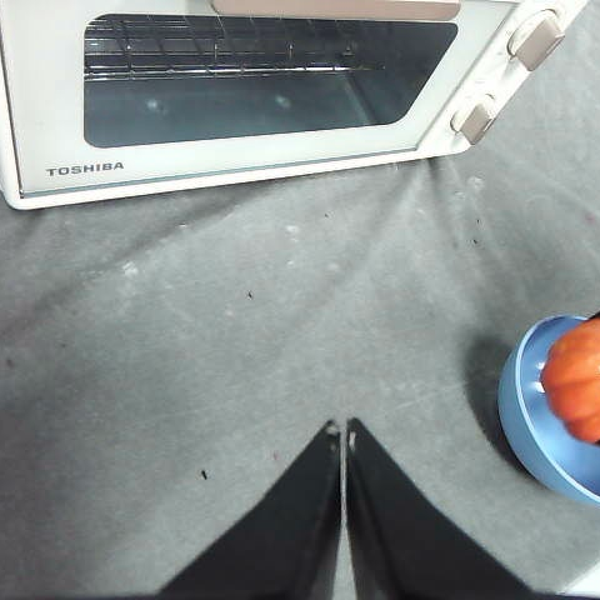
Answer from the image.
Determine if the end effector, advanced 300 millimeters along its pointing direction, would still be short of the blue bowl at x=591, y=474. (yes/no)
no
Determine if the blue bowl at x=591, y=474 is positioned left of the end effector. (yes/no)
no
